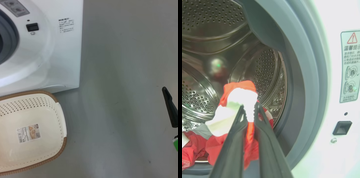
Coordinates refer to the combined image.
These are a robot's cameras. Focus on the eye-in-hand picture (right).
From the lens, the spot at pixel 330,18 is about 5 inches away.
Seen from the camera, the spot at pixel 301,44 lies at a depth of 5 inches.
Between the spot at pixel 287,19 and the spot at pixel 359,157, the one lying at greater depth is the spot at pixel 359,157.
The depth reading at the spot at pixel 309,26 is 4 inches.
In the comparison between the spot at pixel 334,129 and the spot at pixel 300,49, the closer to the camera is the spot at pixel 300,49.
